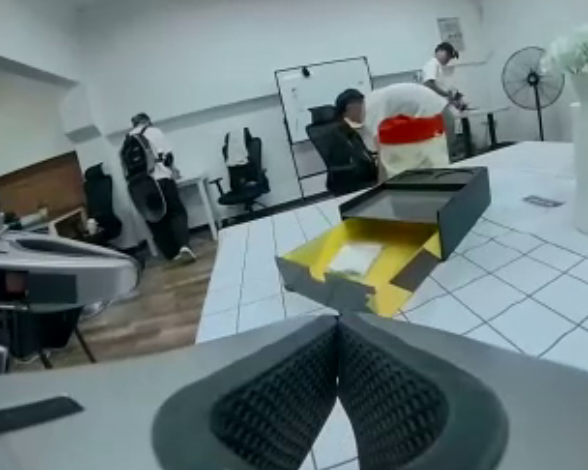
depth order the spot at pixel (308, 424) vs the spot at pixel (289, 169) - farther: spot at pixel (289, 169)
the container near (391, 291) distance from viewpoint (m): 0.33
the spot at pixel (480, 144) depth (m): 3.32
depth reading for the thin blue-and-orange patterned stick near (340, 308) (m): Not found.
